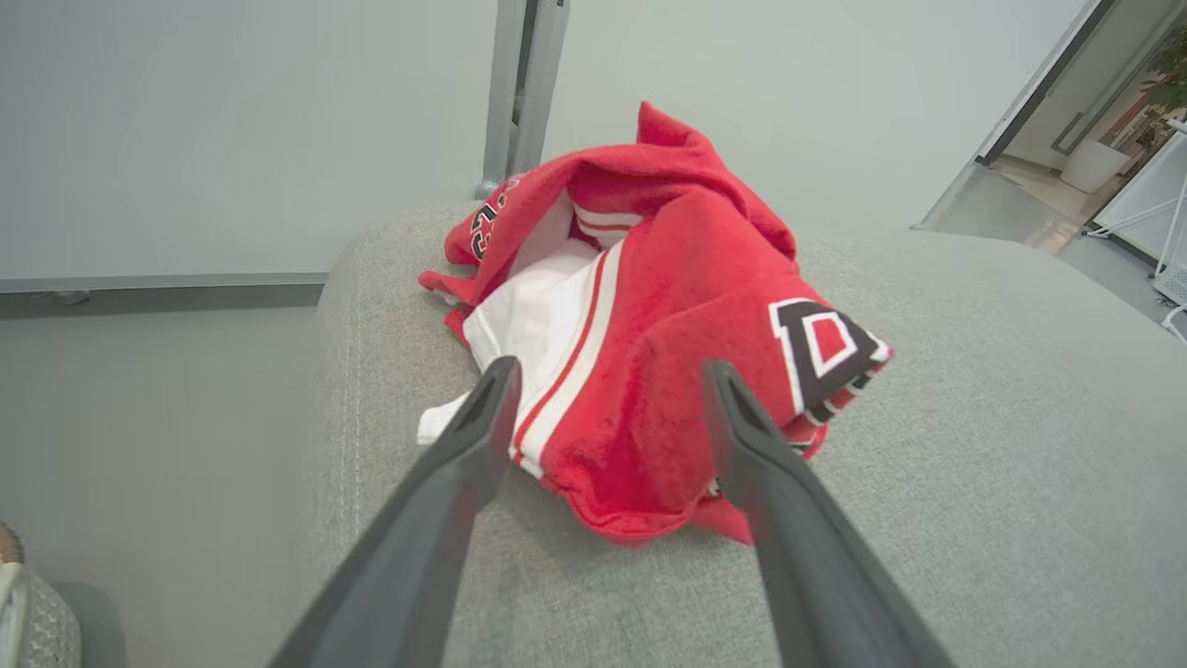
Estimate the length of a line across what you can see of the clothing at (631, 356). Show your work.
Actual size ≈ 13.8 cm
Opposite edges: (516, 462), (780, 221)
Size in the image = sqrt((780 - 516)^2 + (462 - 221)^2) = 357 px
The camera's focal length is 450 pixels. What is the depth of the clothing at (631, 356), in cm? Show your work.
Distance from the camera = focal length * actual size / size in the image = 450 * 13.8 / 357 = 17.4 cm
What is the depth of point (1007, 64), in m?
0.830
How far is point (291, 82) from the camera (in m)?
0.493
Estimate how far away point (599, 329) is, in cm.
17.4
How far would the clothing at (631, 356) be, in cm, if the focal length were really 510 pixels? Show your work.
Distance from the camera = focal length * actual size / size in the image = 510 * 13.8 / 357 = 19.7 cm
